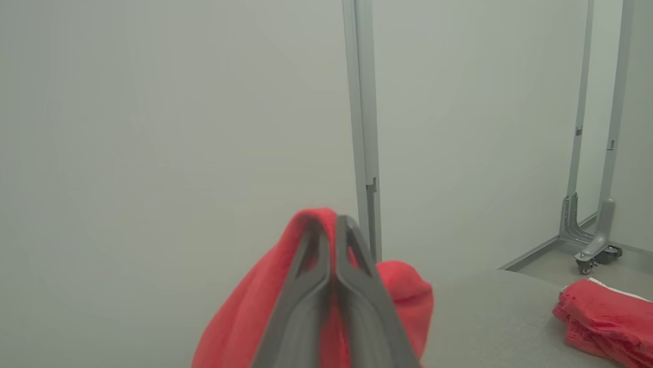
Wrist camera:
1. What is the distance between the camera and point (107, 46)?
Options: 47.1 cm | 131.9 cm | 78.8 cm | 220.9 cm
47.1 cm
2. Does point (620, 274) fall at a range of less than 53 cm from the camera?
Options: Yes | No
No
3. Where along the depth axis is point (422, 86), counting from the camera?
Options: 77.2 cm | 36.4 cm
77.2 cm
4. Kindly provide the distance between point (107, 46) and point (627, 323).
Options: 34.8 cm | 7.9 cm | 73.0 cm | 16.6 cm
73.0 cm
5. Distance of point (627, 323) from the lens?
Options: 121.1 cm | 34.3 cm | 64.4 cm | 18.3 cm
34.3 cm
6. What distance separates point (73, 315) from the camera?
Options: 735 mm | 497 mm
497 mm
